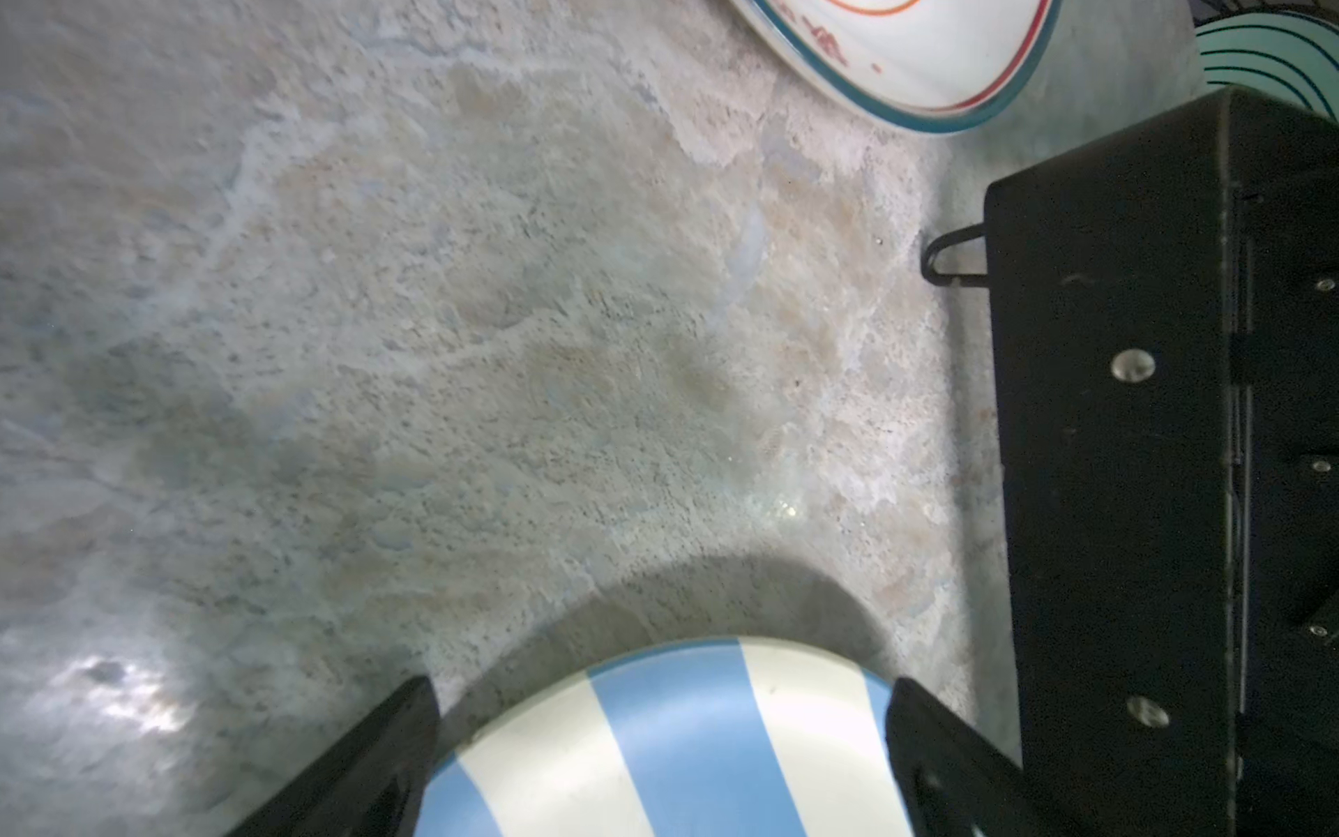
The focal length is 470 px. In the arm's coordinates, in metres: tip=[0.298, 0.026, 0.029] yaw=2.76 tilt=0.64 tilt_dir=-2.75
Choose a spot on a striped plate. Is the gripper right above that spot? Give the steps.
Striped plate: pixel (704, 736)
Spot straight below the gripper: (620, 660)
Error right in the picture ≈ 0.024 m
Error up in the picture ≈ -0.024 m
Picture right, in the arm's axes = (cos(yaw), sin(yaw)) = (cos(2.76), sin(2.76)) = (-0.928, 0.372)
Picture up, in the arm's axes = (-sin(yaw), cos(yaw)) = (-0.372, -0.928)
Move = error right × picture right + error up × picture up = 0.024 × (-0.928, 0.372) + (-0.024) × (-0.372, -0.928) = (-0.013, 0.031) m
Goal = tip + move = (0.298, 0.026) + (-0.013, 0.031) = (0.285, 0.057) m
Length of the move = √((-0.013)² + 0.031²) = 0.034 m
Lined up (within 0.02 m)? 0.034 ≥ 0.02, so no
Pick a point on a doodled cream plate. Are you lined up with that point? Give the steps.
Doodled cream plate: pixel (927, 65)
Spot straight below the gripper: (620, 660)
Error right in the picture ≈ 0.102 m
Error up in the picture ≈ 0.156 m
Picture right, in the arm's axes = (cos(yaw), sin(yaw)) = (cos(2.76), sin(2.76)) = (-0.928, 0.372)
Picture up, in the arm's axes = (-sin(yaw), cos(yaw)) = (-0.372, -0.928)
Move = error right × picture right + error up × picture up = 0.102 × (-0.928, 0.372) + 0.156 × (-0.372, -0.928) = (-0.153, -0.107) m
Goal = tip + move = (0.298, 0.026) + (-0.153, -0.107) = (0.145, -0.081) m
Length of the move = √((-0.153)² + (-0.107)²) = 0.187 m
Lined up (within 0.02 m)? 0.187 ≥ 0.02, so no
